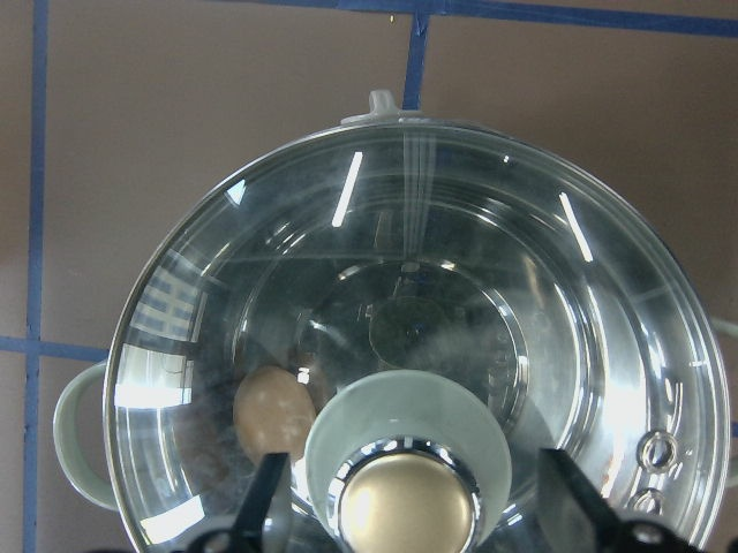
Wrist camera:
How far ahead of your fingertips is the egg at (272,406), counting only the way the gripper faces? 10.2 centimeters.
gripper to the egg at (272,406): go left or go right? Left.
